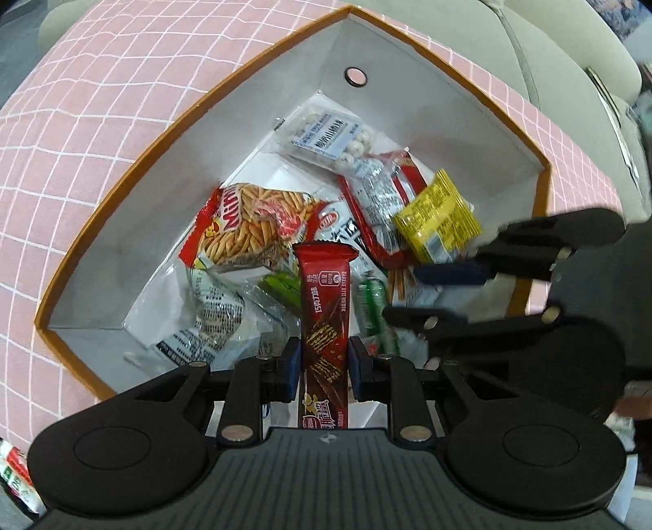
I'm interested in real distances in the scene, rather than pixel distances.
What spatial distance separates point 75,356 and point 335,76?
288 millimetres

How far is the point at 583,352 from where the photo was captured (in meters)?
0.076

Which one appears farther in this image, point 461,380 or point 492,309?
point 492,309

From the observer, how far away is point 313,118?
0.245m

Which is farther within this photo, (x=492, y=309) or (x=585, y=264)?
(x=492, y=309)

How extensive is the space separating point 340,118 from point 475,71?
0.309 m

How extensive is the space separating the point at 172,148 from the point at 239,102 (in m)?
0.056

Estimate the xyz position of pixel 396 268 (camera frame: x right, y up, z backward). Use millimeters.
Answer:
(53, 3, -231)

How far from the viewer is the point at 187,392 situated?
0.243 ft

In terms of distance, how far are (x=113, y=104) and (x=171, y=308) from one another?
21.4 centimetres

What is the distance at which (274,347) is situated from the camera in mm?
182

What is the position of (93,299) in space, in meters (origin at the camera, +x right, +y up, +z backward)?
(-0.129, -0.015, -0.130)

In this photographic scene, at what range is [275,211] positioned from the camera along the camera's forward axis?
6.91 inches

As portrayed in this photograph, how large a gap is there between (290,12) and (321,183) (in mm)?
275

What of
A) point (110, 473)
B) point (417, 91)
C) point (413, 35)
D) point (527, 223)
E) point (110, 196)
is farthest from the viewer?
point (413, 35)

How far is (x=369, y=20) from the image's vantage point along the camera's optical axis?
6.77 inches

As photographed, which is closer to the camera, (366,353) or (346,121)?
(366,353)

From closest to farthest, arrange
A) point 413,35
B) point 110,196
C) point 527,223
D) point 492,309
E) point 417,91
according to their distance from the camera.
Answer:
point 110,196 → point 527,223 → point 492,309 → point 417,91 → point 413,35

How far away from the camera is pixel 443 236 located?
223mm

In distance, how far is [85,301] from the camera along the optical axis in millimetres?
121

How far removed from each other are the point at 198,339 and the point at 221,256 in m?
0.053

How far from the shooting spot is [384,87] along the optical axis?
8.99 inches

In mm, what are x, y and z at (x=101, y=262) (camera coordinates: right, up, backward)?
(-114, 5, -122)
